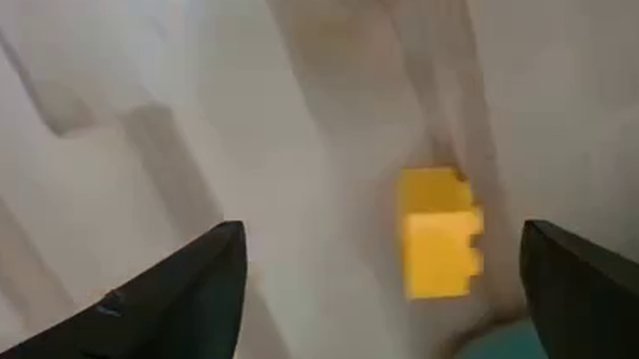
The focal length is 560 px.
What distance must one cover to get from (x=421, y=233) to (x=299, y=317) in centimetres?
8.0

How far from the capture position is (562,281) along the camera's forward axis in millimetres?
89

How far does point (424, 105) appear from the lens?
0.187 meters

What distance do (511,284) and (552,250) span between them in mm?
135

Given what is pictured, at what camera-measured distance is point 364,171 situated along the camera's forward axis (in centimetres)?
19.9

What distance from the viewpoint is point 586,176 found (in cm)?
19.6

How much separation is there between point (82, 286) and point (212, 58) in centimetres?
11.0

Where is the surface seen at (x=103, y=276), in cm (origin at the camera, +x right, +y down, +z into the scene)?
(-8.5, 3.8, 22.4)

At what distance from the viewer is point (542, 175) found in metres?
0.196

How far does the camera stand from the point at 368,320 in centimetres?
22.9

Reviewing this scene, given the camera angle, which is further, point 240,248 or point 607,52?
point 607,52

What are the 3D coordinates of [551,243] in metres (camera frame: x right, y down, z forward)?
(0.039, 0.011, 0.093)

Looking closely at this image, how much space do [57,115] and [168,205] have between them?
49 mm

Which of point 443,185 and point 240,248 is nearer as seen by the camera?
point 240,248

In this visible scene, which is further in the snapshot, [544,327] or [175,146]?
[175,146]

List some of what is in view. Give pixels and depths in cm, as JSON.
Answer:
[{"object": "lone small yellow block", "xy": [438, 231], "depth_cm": 17.1}]

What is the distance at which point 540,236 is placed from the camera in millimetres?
98

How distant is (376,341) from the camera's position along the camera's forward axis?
0.767ft
